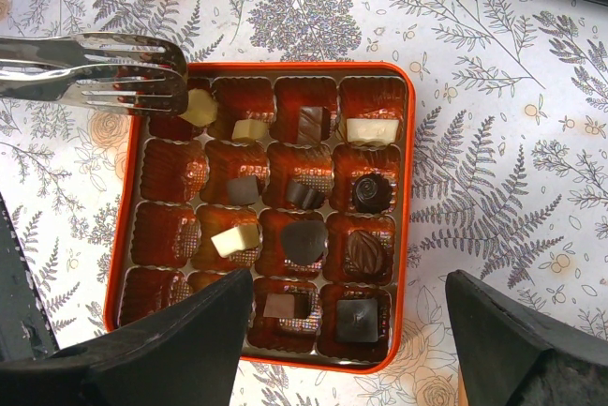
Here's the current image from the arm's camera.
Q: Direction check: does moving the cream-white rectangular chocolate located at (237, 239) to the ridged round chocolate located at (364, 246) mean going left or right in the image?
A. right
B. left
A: A
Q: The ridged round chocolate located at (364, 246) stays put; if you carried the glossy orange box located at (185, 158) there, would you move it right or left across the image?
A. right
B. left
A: A
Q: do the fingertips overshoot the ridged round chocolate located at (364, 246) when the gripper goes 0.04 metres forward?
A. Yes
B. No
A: B
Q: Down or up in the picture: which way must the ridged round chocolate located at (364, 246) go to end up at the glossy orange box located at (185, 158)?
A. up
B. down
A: A
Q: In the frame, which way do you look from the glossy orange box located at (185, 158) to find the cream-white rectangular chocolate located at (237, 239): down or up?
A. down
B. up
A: A
